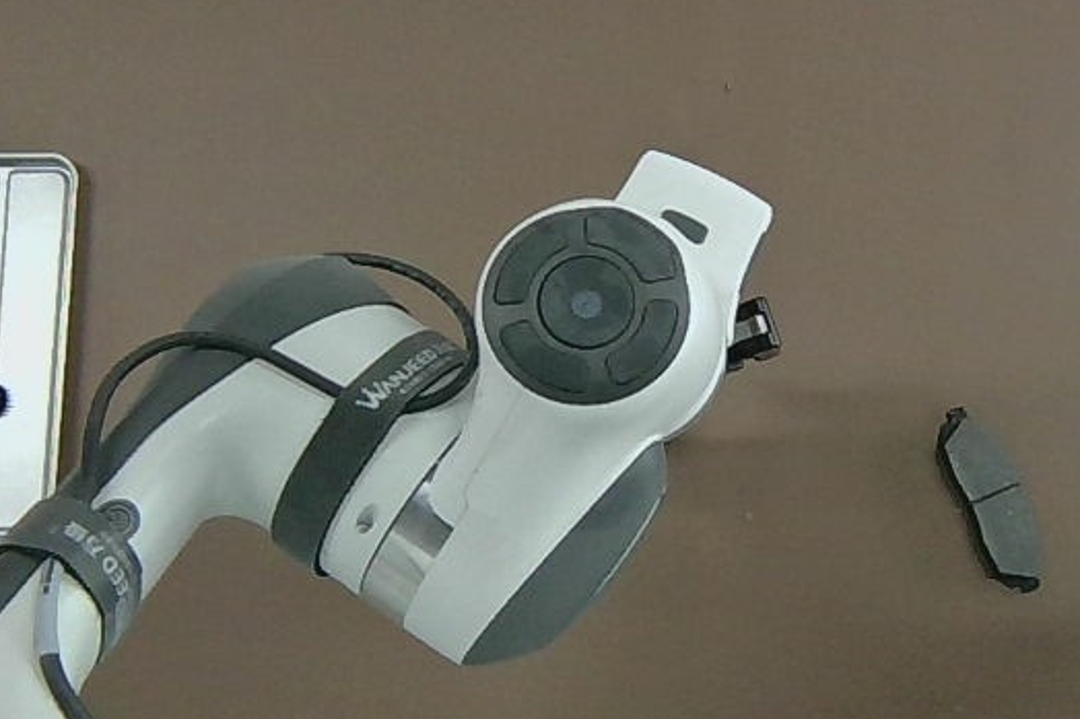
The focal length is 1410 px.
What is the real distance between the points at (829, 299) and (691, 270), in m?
0.397
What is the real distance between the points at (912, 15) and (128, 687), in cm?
63.9
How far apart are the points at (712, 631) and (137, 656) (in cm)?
34.6
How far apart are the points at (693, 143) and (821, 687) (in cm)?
34.7
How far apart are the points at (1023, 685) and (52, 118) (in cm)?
70.1
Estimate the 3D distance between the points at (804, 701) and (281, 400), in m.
0.452
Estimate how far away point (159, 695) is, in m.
0.849
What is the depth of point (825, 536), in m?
0.864
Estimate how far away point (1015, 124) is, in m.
0.899
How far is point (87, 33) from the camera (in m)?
0.900
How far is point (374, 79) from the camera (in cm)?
89.9
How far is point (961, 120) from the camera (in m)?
0.898
